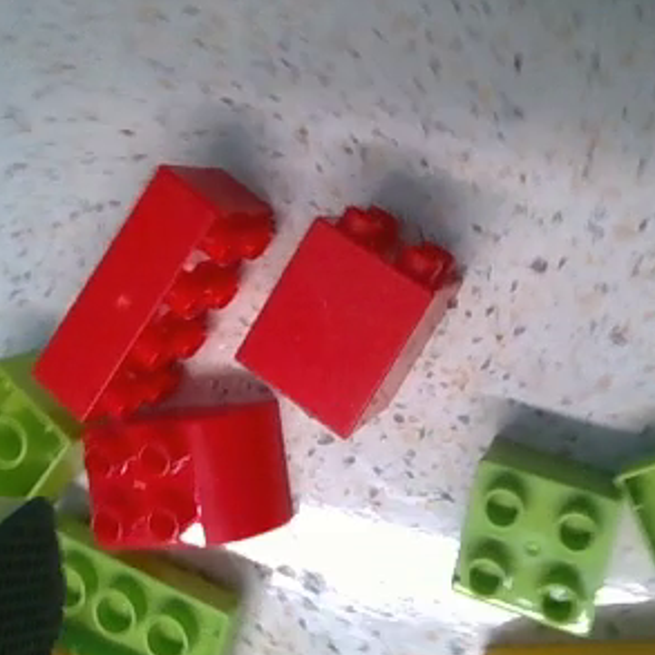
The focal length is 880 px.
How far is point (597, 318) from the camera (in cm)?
20.3
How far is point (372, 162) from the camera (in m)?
0.219
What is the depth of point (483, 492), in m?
0.192
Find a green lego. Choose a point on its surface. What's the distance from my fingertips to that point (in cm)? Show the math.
Where the fingertips would meet: at (387, 544), depth ~ 9.3 cm
Green lego: at (542, 513), depth ~ 18.9 cm
Ahead = object depth - fingertip depth = 18.9 - 9.3 = 9.6 cm
Right of the fingertips ~ 3.5 cm
Down from the fingertips ~ 2.9 cm
Total distance = sqrt(ahead**2 + right**2 + down**2) = sqrt(9.6**2 + 3.5**2 + 2.9**2) = 10.6 cm
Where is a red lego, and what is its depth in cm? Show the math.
Position in the image: (135, 320)
Edges: (73, 415), (231, 179)
Size in pixels = sqrt((231 - 73)**2 + (415 - 179)**2) = 284 px
True size ~ 6.8 cm
Depth = focal length * true size / size in pixels = 880 * 6.8 / 284 = 21.1 cm
